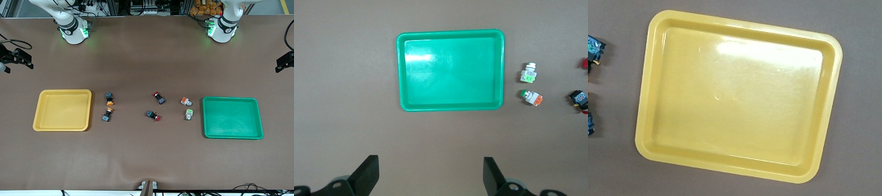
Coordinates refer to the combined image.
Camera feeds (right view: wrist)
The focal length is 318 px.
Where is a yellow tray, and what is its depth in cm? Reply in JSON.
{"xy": [737, 168], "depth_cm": 56.9}
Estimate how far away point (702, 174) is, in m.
0.60
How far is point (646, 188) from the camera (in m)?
0.61
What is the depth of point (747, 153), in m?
0.59
